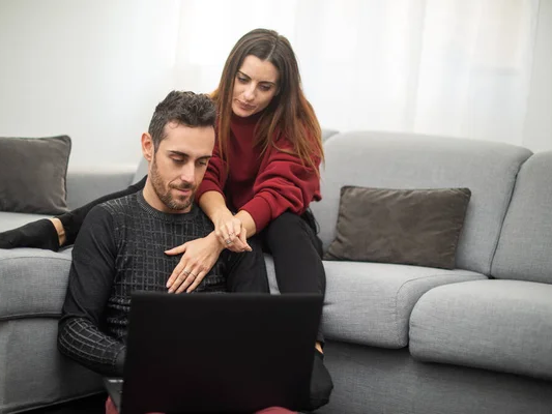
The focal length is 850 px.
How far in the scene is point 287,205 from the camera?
7.49ft

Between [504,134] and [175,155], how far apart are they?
75.1 inches

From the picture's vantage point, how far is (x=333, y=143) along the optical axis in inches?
121

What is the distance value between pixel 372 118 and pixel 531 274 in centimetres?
130

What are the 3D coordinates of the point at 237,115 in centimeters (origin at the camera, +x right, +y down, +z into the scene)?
(-11, -26, 241)

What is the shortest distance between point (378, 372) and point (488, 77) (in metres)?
1.63

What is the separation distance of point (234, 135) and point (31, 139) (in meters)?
1.08

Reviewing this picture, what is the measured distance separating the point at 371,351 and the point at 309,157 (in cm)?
56

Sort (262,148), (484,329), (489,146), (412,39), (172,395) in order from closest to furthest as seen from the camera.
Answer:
(172,395) → (484,329) → (262,148) → (489,146) → (412,39)

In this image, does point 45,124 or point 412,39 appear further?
point 45,124

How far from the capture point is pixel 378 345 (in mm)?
2223

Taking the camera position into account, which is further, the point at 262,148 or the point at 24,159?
the point at 24,159

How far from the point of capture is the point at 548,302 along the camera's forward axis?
6.77 feet

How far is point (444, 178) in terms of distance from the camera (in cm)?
284

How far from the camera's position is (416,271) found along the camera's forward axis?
97.2 inches

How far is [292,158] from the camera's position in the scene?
2352 millimetres

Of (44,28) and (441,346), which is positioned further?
(44,28)

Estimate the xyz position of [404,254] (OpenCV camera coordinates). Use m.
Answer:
(0.40, 0.15, 2.65)

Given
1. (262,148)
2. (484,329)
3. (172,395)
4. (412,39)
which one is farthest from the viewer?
(412,39)

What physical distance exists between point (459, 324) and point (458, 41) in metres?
1.73

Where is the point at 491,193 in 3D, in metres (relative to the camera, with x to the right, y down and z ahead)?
(0.70, -0.05, 2.76)

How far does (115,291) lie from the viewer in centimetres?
189

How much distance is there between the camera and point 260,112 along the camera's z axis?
2.44m
